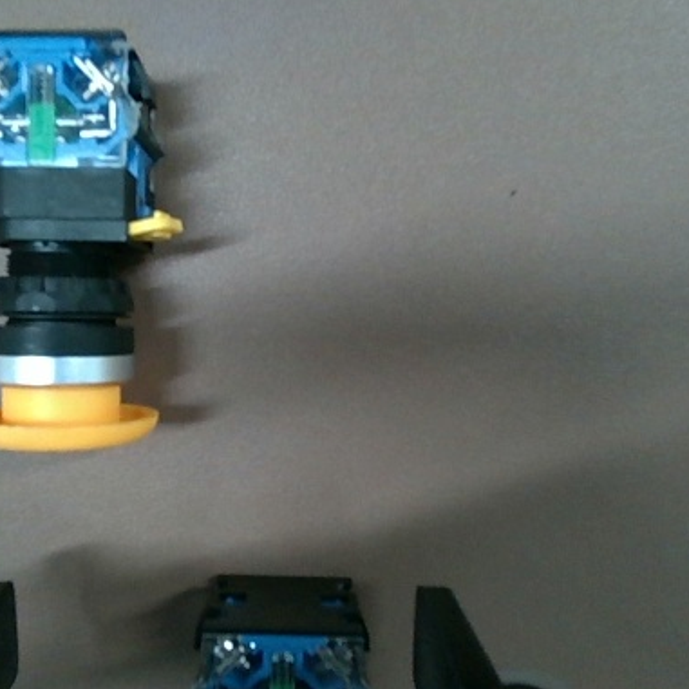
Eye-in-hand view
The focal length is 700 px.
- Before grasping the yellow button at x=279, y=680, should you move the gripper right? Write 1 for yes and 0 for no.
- 1
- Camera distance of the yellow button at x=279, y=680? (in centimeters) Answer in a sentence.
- The distance between the lens and the yellow button at x=279, y=680 is 14.0 cm.
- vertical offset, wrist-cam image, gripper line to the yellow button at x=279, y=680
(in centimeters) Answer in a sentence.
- Viewed through the wrist-mounted camera, the yellow button at x=279, y=680 is displaced vertically from the gripper's boresight by 0.4 cm down.
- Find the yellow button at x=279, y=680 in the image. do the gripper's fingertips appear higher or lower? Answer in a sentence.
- The gripper's fingertips are higher in the image.
